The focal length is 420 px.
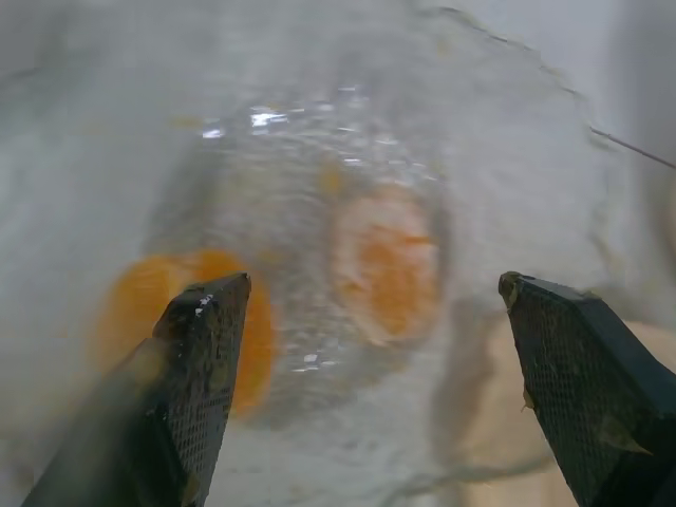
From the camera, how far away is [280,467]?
0.15 m

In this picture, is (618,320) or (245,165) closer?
(618,320)

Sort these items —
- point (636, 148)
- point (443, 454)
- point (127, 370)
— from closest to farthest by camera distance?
point (127, 370) < point (443, 454) < point (636, 148)

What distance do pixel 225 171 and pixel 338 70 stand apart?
0.08 metres

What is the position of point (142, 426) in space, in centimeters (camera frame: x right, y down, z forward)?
(-2.6, 2.3, 5.4)

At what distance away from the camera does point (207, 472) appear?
73mm

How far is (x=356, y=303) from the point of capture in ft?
0.58

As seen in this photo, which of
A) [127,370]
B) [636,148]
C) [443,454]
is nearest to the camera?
[127,370]

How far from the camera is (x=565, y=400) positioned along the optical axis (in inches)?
2.94

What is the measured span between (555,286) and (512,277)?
0.041 feet

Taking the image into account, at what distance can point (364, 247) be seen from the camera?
18.4cm

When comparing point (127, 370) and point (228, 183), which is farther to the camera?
point (228, 183)

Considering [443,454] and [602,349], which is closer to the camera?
[602,349]

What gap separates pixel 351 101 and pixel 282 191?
0.06m

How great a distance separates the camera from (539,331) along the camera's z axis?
0.08m

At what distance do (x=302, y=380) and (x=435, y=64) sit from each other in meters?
0.17

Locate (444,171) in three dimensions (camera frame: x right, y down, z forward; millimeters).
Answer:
(52, -39, 203)

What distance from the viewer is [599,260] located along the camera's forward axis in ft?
0.69

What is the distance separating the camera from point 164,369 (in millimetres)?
62

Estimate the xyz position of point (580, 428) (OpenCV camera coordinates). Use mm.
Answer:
(41, 30, 70)

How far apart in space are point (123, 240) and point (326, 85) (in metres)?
0.12

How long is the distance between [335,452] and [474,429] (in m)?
0.06

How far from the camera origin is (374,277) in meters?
0.18
